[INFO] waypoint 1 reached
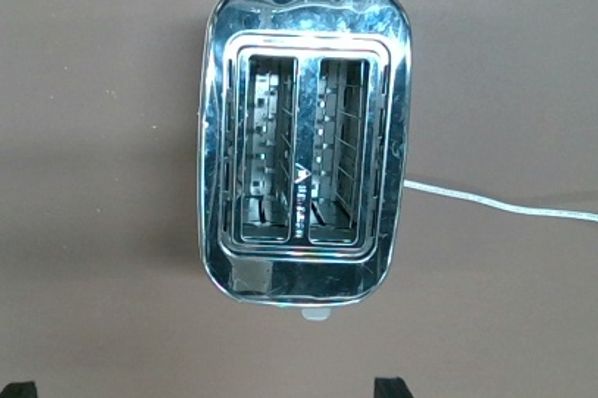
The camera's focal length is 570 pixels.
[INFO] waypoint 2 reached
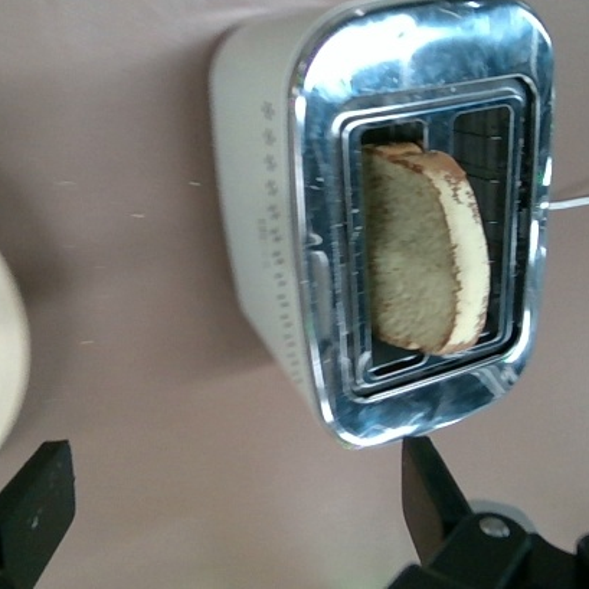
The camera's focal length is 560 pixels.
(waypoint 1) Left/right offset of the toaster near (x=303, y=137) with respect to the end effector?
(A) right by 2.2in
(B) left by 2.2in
A
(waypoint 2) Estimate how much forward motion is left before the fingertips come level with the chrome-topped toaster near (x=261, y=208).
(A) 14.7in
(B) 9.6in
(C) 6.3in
C
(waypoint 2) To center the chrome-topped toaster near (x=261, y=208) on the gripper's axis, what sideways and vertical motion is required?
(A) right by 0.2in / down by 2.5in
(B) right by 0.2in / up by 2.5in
B
